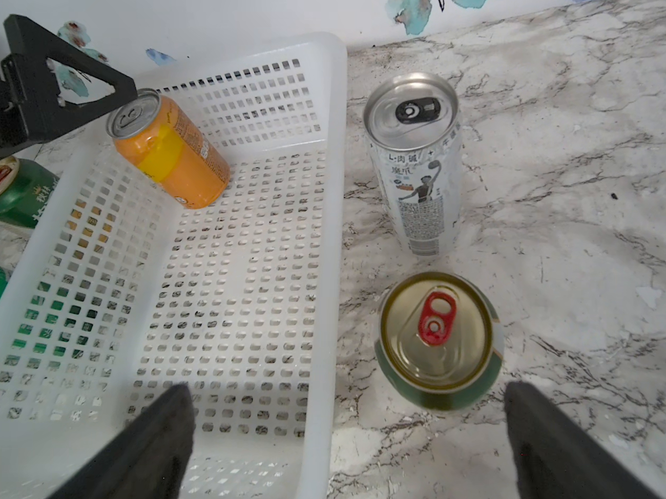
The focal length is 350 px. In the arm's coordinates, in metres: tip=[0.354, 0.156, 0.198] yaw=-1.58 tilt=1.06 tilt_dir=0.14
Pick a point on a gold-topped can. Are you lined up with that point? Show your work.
Gold-topped can: at (440, 341)
Going straight down, the gripper lands at: (410, 435)
Offset right in the picture: about 0.028 m
Offset up in the picture: about 0.032 m
Picture right, in the arm's axes = (cos(yaw), sin(yaw)) = (cos(-1.58), sin(-1.58)) = (-0.009, -1.000)
Picture up, in the arm's axes = (-sin(yaw), cos(yaw)) = (1.000, -0.009)
Move = offset right * picture right + offset up * picture up = 0.028 * (-0.009, -1.000) + 0.032 * (1.000, -0.009) = (0.032, -0.028) m
Target = tip + move = (0.354, 0.156) + (0.032, -0.028) = (0.386, 0.128) m
Length of the move = sqrt(0.032^2 + (-0.028)^2) = 0.043 m
Lined up (within 0.02 m)? 0.043 >= 0.02, so no
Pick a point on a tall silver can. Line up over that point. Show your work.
Tall silver can: at (413, 109)
Going straight down, the gripper lands at: (410, 435)
Offset right in the picture: about 0.029 m
Offset up in the picture: about 0.143 m
Picture right, in the arm's axes = (cos(yaw), sin(yaw)) = (cos(-1.58), sin(-1.58)) = (-0.009, -1.000)
Picture up, in the arm's axes = (-sin(yaw), cos(yaw)) = (1.000, -0.009)
Move = offset right * picture right + offset up * picture up = 0.029 * (-0.009, -1.000) + 0.143 * (1.000, -0.009) = (0.143, -0.030) m
Target = tip + move = (0.354, 0.156) + (0.143, -0.030) = (0.497, 0.126) m
Length of the move = sqrt(0.143^2 + (-0.030)^2) = 0.146 m
Already lined up (within 0.02 m)? 0.146 >= 0.02, so no
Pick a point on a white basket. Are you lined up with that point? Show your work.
White basket: at (154, 293)
Going straight down, the gripper lands at: (410, 435)
Offset right in the picture: about -0.243 m
Offset up in the picture: about 0.114 m
Picture right, in the arm's axes = (cos(yaw), sin(yaw)) = (cos(-1.58), sin(-1.58)) = (-0.009, -1.000)
Picture up, in the arm's axes = (-sin(yaw), cos(yaw)) = (1.000, -0.009)
Move = offset right * picture right + offset up * picture up = -0.243 * (-0.009, -1.000) + 0.114 * (1.000, -0.009) = (0.116, 0.242) m
Target = tip + move = (0.354, 0.156) + (0.116, 0.242) = (0.470, 0.398) m
Length of the move = sqrt(0.116^2 + 0.242^2) = 0.268 m
Lined up (within 0.02 m)? 0.268 >= 0.02, so no
